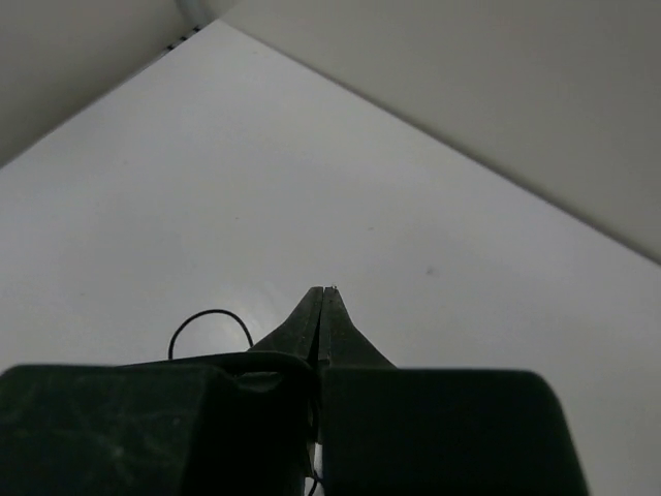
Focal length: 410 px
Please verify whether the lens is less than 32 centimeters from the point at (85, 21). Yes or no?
no

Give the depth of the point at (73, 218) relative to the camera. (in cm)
52.1 centimeters

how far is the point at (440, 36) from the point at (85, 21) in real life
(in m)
0.562 meters

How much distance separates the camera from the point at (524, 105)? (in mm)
369 millimeters

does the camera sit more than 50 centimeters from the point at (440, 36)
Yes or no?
no

